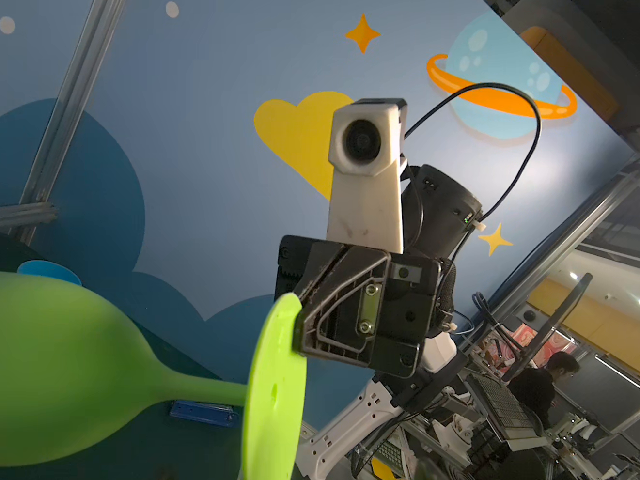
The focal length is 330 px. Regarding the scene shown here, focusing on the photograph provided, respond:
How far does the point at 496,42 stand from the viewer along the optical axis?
0.718 metres

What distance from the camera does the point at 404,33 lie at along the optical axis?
0.709 meters

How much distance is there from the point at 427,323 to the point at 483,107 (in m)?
0.675

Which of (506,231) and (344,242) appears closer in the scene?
(344,242)

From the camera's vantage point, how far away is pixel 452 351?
47.3 cm

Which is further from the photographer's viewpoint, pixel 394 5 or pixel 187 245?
pixel 187 245

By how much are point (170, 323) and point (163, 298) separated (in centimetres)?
6.7

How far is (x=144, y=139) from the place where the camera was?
72.8cm

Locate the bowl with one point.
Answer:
[50, 273]

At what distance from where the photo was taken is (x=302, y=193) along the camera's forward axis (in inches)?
29.88

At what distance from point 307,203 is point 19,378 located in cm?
67.4

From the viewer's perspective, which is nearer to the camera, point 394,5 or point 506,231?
point 394,5

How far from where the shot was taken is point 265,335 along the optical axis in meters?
0.094

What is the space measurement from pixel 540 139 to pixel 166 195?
2.687ft

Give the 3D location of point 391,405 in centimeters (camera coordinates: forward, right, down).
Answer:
(48.5, 10.8, 24.1)

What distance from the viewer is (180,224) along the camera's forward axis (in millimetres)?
765

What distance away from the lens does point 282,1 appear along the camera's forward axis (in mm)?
690

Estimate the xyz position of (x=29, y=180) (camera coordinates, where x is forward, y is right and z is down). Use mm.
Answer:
(710, -659, -123)
